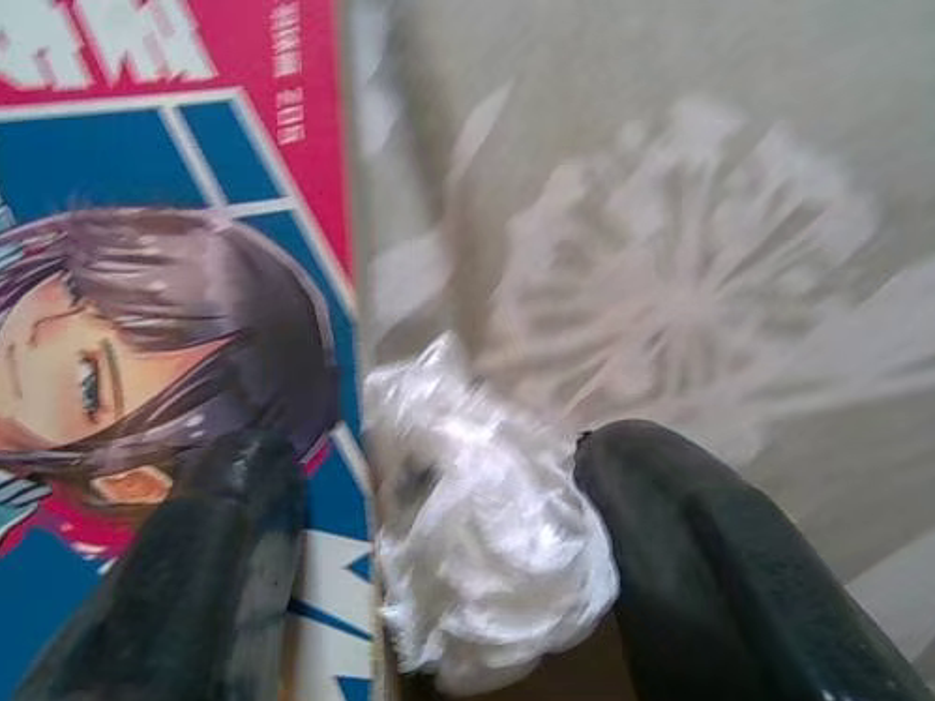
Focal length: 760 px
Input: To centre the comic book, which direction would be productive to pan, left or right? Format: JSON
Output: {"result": "left"}
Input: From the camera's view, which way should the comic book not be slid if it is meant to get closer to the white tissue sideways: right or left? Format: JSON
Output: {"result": "left"}
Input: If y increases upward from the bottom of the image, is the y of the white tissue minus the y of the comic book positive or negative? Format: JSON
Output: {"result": "negative"}
